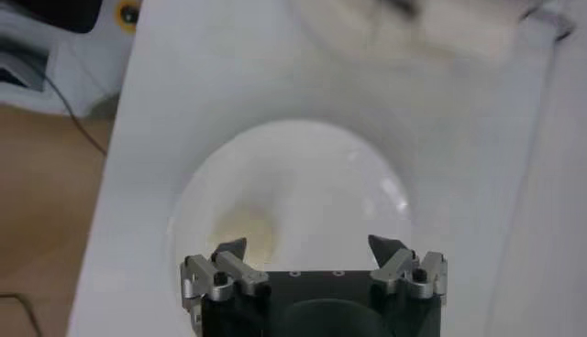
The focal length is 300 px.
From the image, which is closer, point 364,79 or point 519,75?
point 364,79

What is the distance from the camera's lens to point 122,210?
1.143 ft

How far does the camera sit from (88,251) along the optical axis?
345 millimetres

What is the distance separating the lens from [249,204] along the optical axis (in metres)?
0.374

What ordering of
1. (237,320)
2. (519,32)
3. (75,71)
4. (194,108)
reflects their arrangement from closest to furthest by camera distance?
(237,320)
(194,108)
(519,32)
(75,71)

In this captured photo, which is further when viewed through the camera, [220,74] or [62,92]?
[62,92]

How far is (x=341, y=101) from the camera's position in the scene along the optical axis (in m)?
0.399

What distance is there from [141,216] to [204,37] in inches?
8.86

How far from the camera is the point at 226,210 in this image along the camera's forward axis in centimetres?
36.6

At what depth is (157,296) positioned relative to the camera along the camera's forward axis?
36.1 centimetres

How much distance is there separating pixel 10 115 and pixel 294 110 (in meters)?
1.000

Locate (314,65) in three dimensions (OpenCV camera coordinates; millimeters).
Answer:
(24, -140, 389)

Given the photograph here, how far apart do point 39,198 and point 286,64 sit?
99.1 centimetres

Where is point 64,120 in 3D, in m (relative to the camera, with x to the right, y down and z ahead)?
(-0.709, -0.165, 0.916)

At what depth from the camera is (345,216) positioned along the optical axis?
40.6 cm

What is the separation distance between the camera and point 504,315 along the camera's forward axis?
48.2cm

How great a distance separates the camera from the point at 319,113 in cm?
39.4

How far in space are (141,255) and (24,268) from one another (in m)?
0.922

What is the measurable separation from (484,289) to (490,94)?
0.303 meters

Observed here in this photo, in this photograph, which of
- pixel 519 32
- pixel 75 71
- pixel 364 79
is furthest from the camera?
pixel 75 71

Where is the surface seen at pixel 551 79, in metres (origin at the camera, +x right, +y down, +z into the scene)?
(0.405, -0.150, 0.473)

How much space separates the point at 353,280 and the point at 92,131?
104.2 cm
